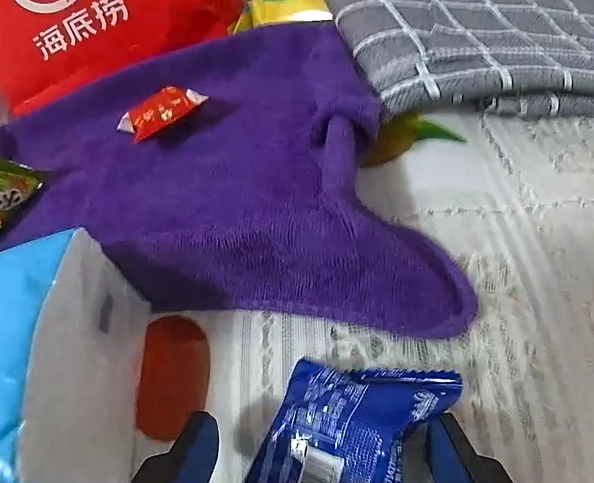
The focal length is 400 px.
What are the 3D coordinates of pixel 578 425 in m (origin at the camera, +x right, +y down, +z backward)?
(0.093, 0.056, -0.097)

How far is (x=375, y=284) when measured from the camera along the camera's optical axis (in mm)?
127

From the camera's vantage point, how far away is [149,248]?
0.450 ft

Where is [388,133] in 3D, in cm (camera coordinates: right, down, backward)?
(4.7, -5.9, -20.4)

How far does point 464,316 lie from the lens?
12.4cm

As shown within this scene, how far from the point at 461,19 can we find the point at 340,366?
0.233 meters

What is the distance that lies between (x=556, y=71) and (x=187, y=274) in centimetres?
22.2

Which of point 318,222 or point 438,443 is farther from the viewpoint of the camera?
point 318,222

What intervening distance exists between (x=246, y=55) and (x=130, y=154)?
109 mm

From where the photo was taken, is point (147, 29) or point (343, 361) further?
point (147, 29)

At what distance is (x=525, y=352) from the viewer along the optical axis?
118mm

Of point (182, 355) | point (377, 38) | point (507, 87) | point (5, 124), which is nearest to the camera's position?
point (182, 355)

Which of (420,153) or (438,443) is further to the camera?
(420,153)

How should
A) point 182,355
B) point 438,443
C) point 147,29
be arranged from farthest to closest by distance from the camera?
point 147,29 → point 182,355 → point 438,443

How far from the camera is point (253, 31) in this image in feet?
0.882

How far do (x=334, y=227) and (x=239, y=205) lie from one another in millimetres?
77

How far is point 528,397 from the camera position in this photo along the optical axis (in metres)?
0.108

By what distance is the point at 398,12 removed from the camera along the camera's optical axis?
220 millimetres

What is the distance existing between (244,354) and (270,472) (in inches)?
2.13

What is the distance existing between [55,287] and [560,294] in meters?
0.178

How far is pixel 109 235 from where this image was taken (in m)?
0.200

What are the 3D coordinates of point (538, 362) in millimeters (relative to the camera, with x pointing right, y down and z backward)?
(83, 38, -114)

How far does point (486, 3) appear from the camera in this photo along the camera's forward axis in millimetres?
232
